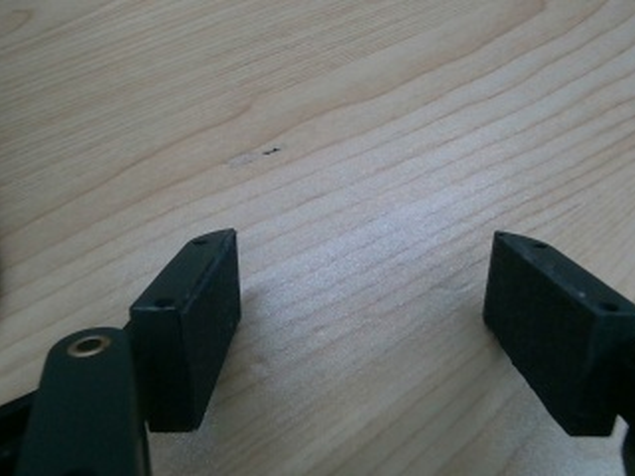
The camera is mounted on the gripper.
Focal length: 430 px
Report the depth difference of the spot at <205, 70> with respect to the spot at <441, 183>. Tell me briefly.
Close to 25mm.
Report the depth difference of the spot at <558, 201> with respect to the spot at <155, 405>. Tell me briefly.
Close to 54mm.
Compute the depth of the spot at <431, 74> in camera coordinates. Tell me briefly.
Approximately 150mm.
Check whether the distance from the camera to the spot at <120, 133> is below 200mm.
Yep.
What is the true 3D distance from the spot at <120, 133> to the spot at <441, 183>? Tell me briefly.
The distance is about 101mm.
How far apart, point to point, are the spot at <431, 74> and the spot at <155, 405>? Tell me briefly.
Straight line: 134mm.
